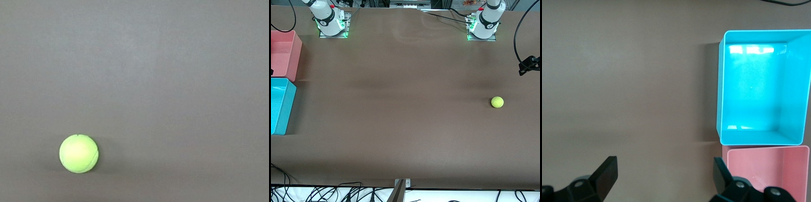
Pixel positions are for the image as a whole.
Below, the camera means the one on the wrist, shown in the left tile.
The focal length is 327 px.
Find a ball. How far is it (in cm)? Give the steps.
Location: (77, 153)
Opposite edges: (59, 154), (98, 154)
Apparent span = 98 - 59 = 39 px
Physical span ~ 6.5 cm
Depth = focal length * physical span / apparent span = 327 * 6.5 / 39 = 54.5 cm
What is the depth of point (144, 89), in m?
0.564
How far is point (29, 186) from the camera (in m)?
0.593
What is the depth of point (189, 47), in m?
0.552
